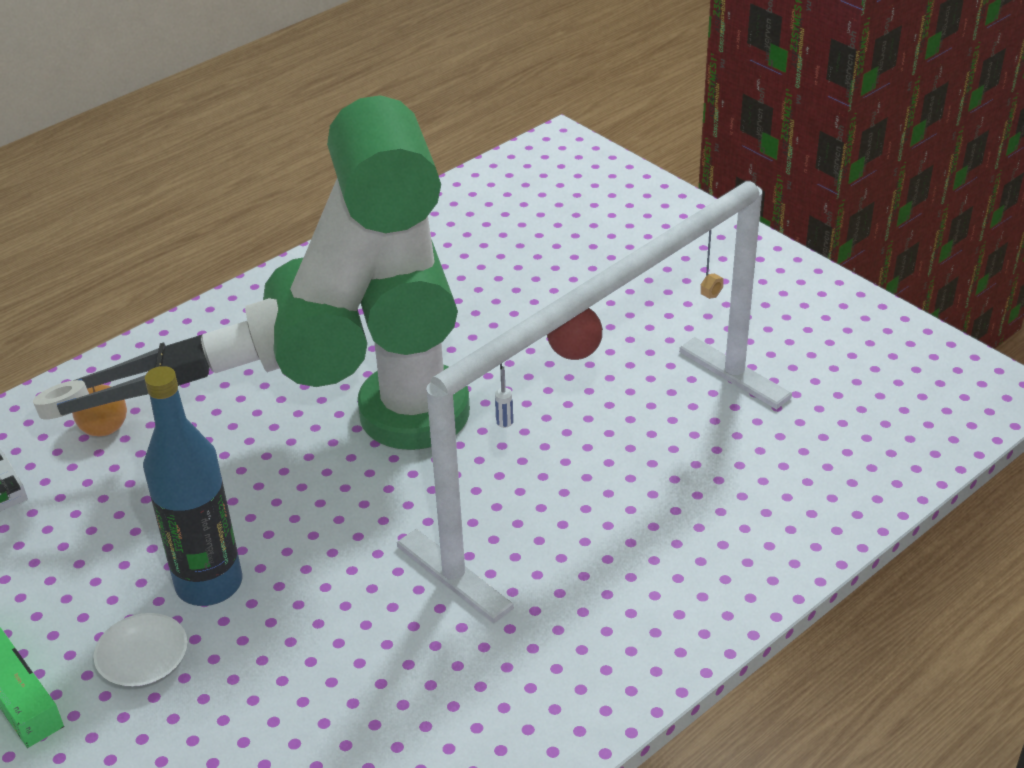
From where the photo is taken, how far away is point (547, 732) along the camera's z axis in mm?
1523

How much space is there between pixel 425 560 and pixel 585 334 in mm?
318

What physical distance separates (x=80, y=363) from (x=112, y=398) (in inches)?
11.95

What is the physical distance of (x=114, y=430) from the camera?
6.105 ft

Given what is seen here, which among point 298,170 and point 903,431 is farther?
point 298,170

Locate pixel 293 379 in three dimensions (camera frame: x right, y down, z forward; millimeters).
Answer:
(-250, -5, 1731)

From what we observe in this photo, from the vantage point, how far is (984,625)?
278.1 cm

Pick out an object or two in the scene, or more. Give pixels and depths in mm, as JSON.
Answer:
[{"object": "bottle", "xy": [189, 499], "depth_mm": 1556}]

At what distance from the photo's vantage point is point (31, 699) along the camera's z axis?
1.524 m

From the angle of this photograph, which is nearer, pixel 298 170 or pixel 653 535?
pixel 653 535

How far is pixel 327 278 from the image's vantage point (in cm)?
168.2

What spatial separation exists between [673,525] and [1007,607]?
133.0 centimetres

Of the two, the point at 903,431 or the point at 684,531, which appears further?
the point at 903,431

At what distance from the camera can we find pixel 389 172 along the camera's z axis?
158.9 centimetres

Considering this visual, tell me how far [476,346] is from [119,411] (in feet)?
1.518

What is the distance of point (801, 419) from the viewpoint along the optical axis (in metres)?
1.864

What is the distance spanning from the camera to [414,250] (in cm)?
168.6

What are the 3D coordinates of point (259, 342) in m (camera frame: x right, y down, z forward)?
(-0.287, -0.047, 1.715)
